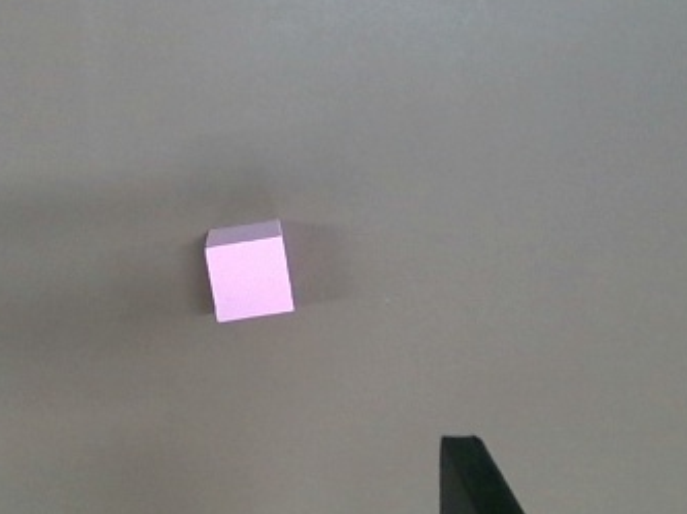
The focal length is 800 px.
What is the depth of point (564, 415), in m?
0.684
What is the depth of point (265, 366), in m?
0.683
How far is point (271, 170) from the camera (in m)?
0.661
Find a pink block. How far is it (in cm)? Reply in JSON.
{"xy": [246, 252], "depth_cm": 60.8}
